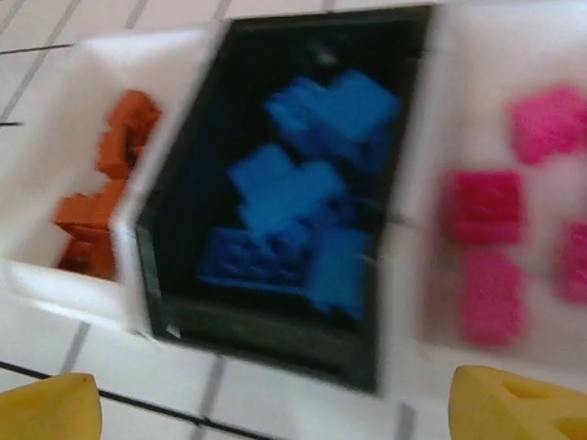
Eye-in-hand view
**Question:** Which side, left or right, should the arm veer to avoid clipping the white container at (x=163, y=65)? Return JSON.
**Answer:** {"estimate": "right"}

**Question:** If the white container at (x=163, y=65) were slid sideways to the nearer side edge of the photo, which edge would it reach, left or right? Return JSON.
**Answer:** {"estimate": "left"}

